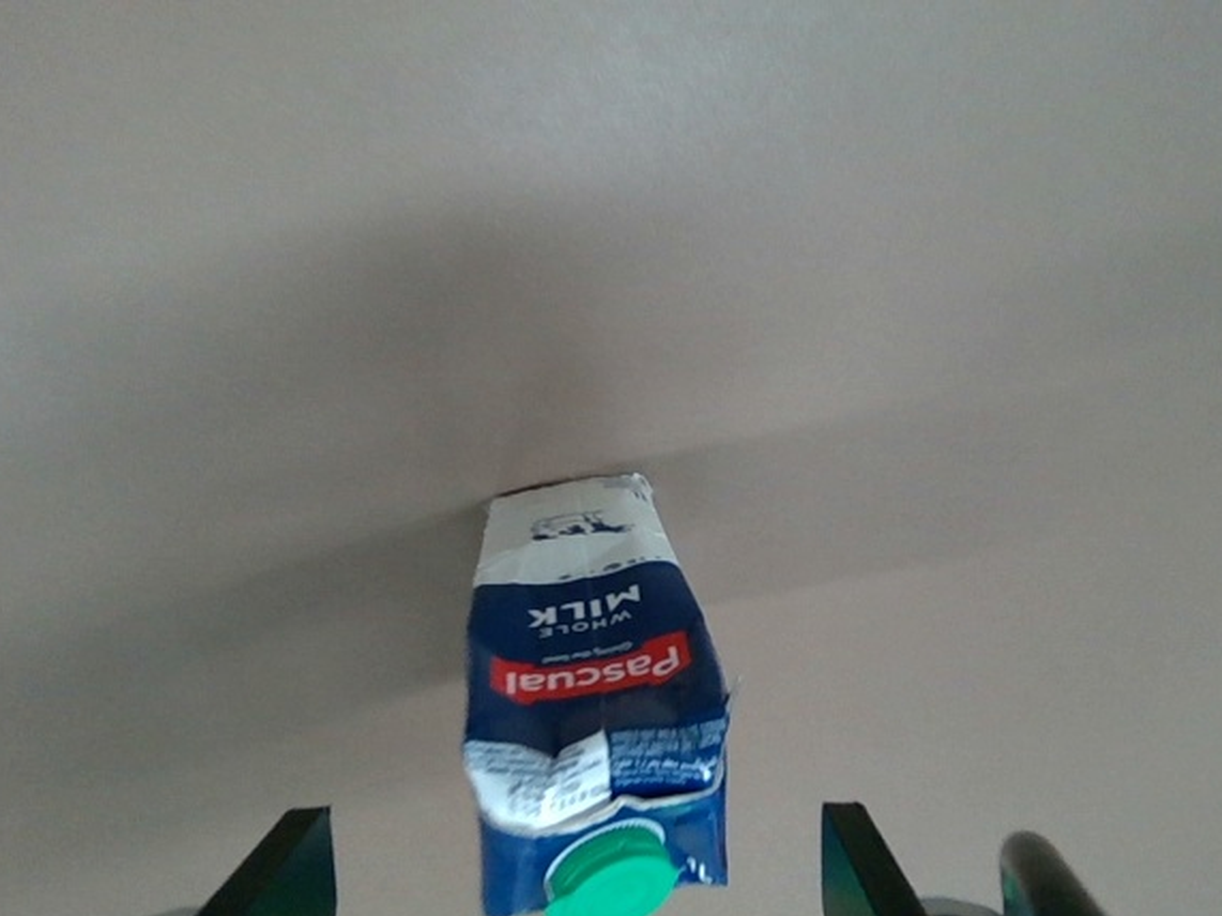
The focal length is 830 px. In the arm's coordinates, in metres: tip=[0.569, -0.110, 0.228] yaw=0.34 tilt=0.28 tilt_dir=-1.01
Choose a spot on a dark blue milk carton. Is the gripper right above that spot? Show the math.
Dark blue milk carton: at (596, 726)
Where the gripper would land: (570, 457)
Gap right in the image ≈ 0.005 m
Gap up in the image ≈ -0.005 m
Image right, in the arm's axes = (cos(yaw), sin(yaw)) = (cos(0.34), sin(0.34)) = (0.943, 0.333)
Image up, in the arm's axes = (-sin(yaw), cos(yaw)) = (-0.333, 0.943)
Move = gap right * image right + gap up * image up = 0.005 * (0.943, 0.333) + (-0.005) * (-0.333, 0.943) = (0.006, -0.003) m
New position = tip + move = (0.569, -0.110) + (0.006, -0.003) = (0.575, -0.113) m
Length of the move = sqrt(0.006^2 + (-0.003)^2) = 0.007 m
Lined up (within 0.02 m)? 0.007 < 0.02, so yes
